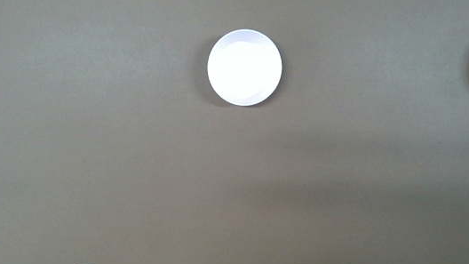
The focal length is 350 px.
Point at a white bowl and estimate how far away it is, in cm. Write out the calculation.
Position in the image: (244, 61)
Edge pixels: (244, 29), (244, 105)
Apparent span = 105 - 29 = 76 px
Actual span: about 12.3 cm
Distance = focal length * actual span / apparent span = 350 * 12.3 / 76 = 56.6 cm
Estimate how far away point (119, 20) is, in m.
0.59
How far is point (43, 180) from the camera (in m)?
0.64
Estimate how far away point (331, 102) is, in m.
0.61
